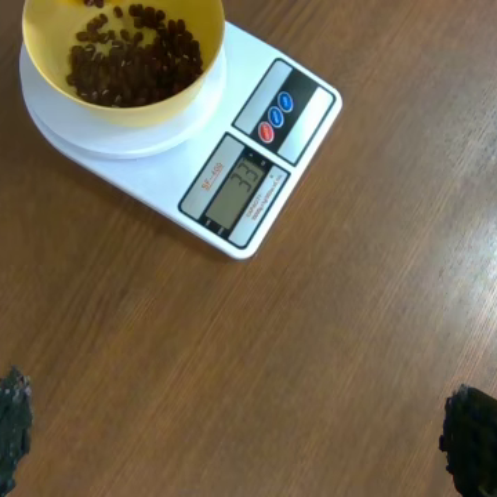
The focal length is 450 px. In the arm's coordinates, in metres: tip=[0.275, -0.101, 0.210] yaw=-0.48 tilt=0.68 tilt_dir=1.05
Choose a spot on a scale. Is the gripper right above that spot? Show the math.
Scale: pixel (251, 145)
Where the gripper would land: (232, 367)
Gap right in the picture ≈ 0.012 m
Gap up in the picture ≈ 0.156 m
Picture right, in the arm's axes = (cos(yaw), sin(yaw)) = (cos(-0.48), sin(-0.48)) = (0.887, -0.462)
Picture up, in the arm's axes = (-sin(yaw), cos(yaw)) = (0.462, 0.887)
Move = gap right × picture right + gap up × picture up = 0.012 × (0.887, -0.462) + 0.156 × (0.462, 0.887) = (0.083, 0.133) m
Goal = tip + move = (0.275, -0.101) + (0.083, 0.133) = (0.358, 0.032) m
Distance to move = √(0.083² + 0.133²) = 0.157 m
Lined up (within 0.02 m)? 0.157 ≥ 0.02, so no
